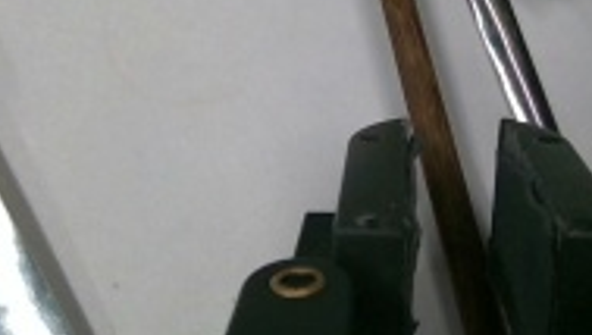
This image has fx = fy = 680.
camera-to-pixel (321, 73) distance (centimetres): 12.9
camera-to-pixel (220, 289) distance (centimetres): 11.9
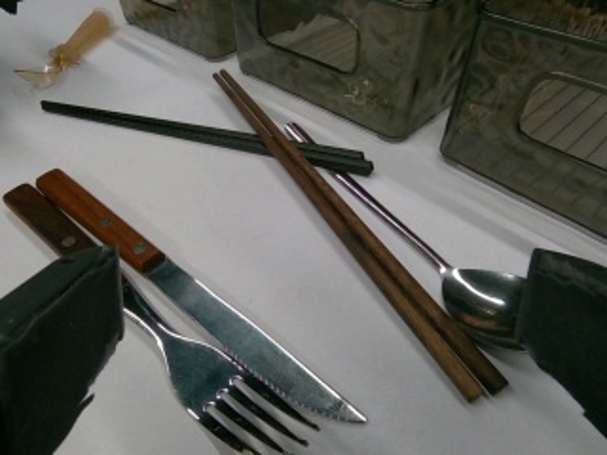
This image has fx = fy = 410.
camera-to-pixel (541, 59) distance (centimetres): 17.1
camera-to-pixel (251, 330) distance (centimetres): 16.2
